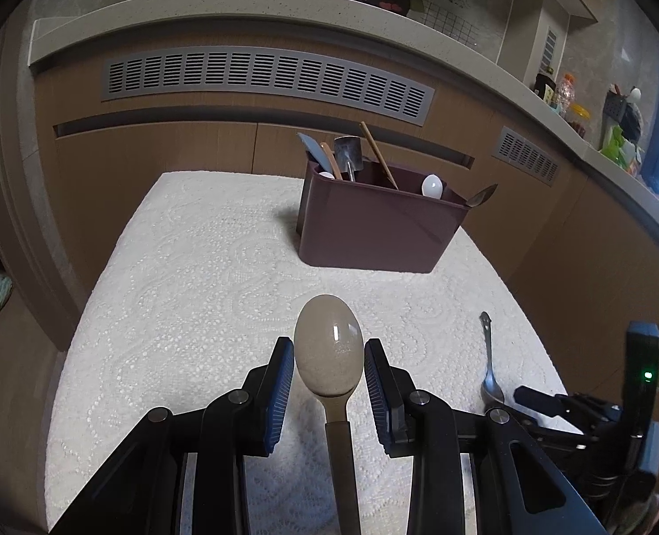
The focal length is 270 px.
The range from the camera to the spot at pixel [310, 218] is 26.5 centimeters.
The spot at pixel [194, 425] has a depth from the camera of 6.9 centimeters.
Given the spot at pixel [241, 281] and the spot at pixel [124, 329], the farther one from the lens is the spot at pixel [241, 281].
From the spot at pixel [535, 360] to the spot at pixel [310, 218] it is 32.9 centimeters.
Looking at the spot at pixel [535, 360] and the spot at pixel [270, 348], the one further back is the spot at pixel [535, 360].
